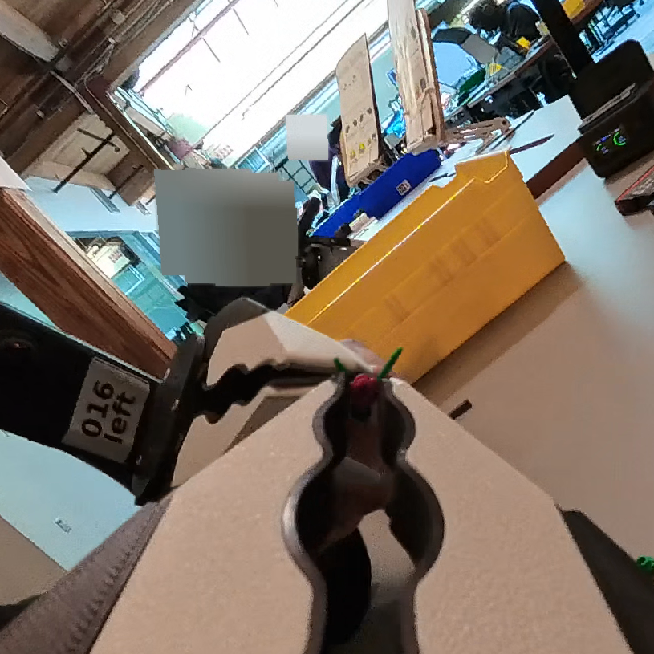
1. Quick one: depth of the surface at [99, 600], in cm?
7.6 cm
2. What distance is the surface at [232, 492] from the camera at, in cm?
9.5 cm
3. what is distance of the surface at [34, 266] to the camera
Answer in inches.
78.0 in
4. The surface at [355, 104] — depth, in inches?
106.1 in
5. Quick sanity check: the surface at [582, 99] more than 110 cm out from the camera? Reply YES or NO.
NO
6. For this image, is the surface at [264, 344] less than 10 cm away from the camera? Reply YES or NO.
NO
